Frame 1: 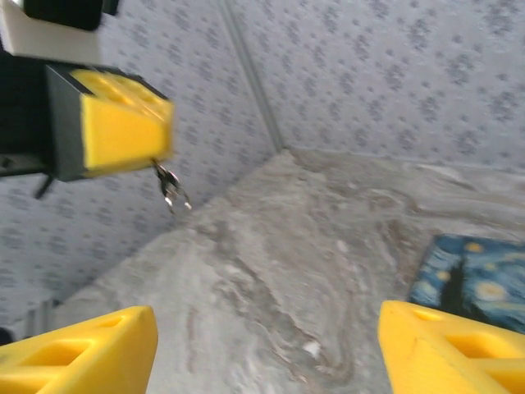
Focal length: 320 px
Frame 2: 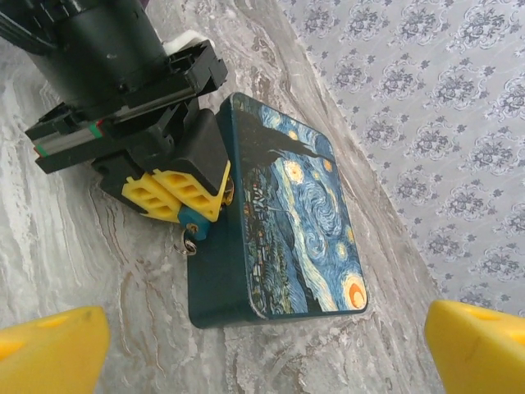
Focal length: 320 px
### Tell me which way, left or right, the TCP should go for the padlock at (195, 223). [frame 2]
left

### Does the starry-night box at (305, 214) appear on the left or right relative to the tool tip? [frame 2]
right

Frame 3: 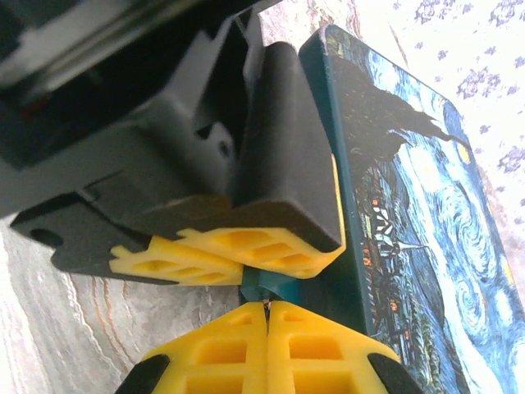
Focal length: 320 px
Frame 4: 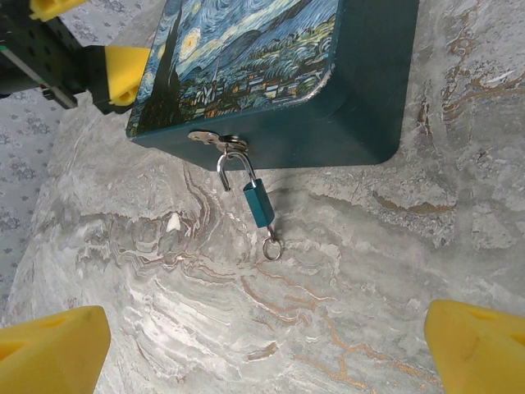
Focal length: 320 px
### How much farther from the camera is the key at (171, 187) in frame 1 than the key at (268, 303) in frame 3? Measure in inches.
2.8

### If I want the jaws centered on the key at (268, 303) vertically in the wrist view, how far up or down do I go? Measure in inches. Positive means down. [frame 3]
-0.3

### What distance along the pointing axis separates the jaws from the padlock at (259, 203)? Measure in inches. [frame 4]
3.8

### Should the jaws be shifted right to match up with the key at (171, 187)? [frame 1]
nope

